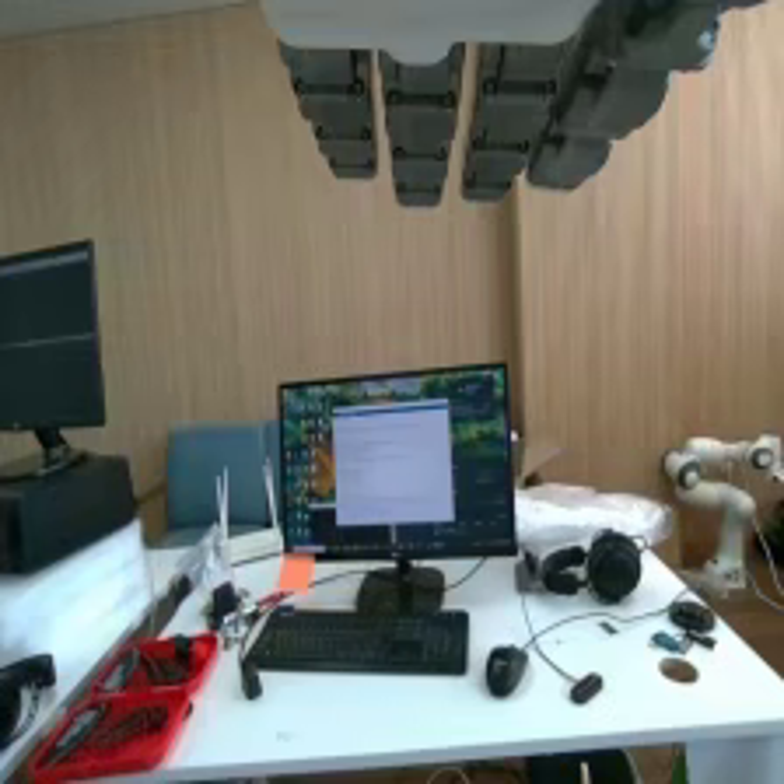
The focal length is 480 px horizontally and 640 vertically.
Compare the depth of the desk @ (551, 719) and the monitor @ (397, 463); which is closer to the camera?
The desk.
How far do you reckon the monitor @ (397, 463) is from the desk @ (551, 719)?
~500 mm.
